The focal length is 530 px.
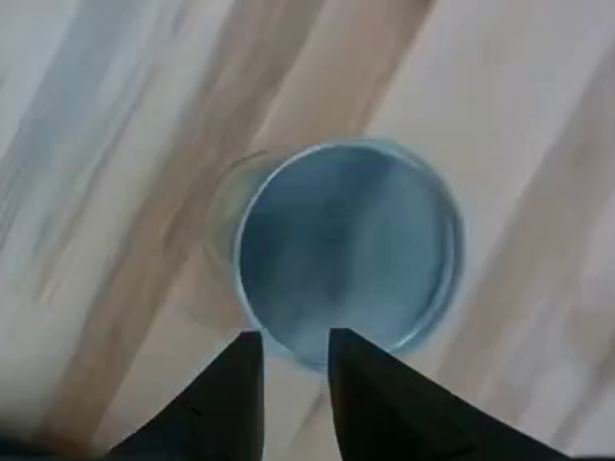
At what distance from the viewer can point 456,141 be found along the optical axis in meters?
0.268

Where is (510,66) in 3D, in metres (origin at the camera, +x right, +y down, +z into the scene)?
(0.096, -0.078, 0.272)

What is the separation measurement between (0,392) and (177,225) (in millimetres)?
109

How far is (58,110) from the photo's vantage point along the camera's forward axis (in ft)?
0.702

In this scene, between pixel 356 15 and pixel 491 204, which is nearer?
pixel 356 15

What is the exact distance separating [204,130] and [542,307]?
0.198 m

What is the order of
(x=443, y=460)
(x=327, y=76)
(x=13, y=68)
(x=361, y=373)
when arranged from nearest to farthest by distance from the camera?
1. (x=443, y=460)
2. (x=361, y=373)
3. (x=13, y=68)
4. (x=327, y=76)

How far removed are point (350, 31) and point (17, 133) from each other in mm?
151

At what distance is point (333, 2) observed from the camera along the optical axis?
244 mm

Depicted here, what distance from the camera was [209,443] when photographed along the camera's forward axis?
2.33 inches

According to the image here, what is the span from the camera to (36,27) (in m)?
0.209

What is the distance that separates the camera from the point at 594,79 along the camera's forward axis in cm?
28.6

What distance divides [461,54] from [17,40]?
7.77 inches

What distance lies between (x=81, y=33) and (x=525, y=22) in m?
0.205

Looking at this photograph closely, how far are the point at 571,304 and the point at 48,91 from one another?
0.280m

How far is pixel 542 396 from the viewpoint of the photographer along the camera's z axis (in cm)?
30.1

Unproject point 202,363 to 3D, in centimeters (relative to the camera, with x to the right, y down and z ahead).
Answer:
(-5.0, 6.3, 24.3)

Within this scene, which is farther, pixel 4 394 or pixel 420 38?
pixel 420 38

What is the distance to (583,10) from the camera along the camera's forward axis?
0.279m

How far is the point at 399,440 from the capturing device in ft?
0.224

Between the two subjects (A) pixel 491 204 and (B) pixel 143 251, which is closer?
(B) pixel 143 251

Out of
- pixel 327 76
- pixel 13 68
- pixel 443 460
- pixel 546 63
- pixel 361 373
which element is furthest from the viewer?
pixel 546 63

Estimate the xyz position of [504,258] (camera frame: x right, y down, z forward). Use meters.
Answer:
(0.099, 0.015, 0.284)
